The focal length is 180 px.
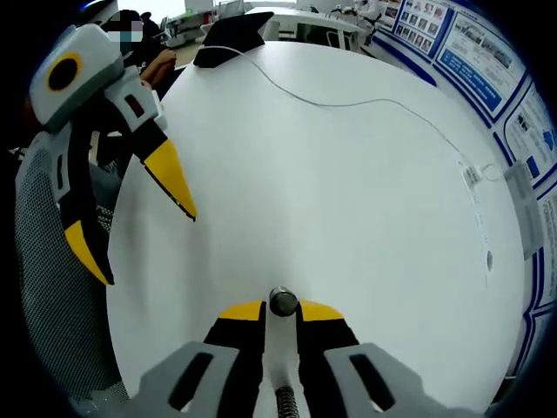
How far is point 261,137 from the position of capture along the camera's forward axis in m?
0.20

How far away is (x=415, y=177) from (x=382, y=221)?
0.10m

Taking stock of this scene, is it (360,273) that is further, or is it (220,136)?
(220,136)

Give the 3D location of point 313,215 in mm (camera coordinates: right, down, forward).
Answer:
(30, 0, 173)

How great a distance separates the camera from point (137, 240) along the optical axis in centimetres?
14.9

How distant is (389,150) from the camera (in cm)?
21.7

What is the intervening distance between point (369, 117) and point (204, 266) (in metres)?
0.31

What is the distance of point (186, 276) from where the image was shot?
14.3cm

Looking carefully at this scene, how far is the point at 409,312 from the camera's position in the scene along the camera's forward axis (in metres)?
0.14

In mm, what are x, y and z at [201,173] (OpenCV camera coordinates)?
(-87, -45, 182)

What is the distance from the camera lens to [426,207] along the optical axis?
0.618 feet

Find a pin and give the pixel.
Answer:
(283, 301)

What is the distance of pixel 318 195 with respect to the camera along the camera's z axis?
0.18m

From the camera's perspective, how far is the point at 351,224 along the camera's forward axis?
0.565 feet

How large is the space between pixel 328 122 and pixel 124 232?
0.29 metres

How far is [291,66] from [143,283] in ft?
1.45

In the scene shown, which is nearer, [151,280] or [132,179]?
[151,280]

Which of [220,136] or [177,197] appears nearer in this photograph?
[177,197]
